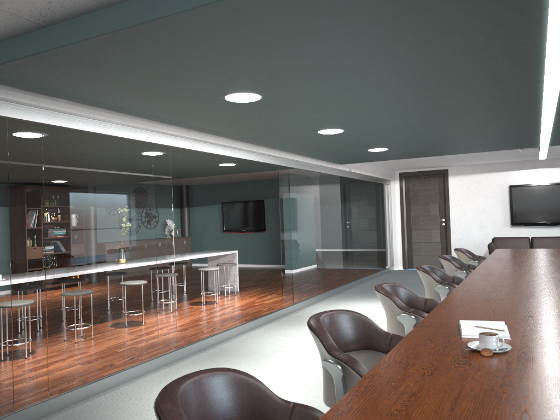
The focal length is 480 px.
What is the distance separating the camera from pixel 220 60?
8.25ft

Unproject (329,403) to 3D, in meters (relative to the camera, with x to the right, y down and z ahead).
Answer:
(0.21, 0.81, 2.03)

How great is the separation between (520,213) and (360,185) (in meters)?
3.37

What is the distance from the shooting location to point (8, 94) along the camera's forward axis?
2.87 metres

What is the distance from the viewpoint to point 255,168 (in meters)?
7.75

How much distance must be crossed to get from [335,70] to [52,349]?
2.51 meters

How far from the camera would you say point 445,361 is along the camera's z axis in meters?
1.62

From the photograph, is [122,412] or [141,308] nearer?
[122,412]

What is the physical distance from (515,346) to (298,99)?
218cm

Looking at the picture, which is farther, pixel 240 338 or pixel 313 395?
pixel 240 338

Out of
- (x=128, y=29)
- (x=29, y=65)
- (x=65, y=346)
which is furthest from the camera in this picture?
(x=65, y=346)

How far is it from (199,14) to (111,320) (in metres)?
2.49

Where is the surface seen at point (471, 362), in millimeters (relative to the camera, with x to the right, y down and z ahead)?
(633, 503, 1602)

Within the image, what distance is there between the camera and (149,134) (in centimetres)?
402

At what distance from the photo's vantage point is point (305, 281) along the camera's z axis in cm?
663

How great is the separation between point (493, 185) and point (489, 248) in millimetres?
1744

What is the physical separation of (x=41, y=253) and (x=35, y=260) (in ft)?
0.19

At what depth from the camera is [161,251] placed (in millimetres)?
4130

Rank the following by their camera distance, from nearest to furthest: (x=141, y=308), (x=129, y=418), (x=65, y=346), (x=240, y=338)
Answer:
1. (x=129, y=418)
2. (x=65, y=346)
3. (x=141, y=308)
4. (x=240, y=338)

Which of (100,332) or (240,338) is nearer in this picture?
(100,332)

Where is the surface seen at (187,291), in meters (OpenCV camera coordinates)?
(-1.60, 1.42, 8.43)

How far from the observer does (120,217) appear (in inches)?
147

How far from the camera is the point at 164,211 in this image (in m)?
4.19
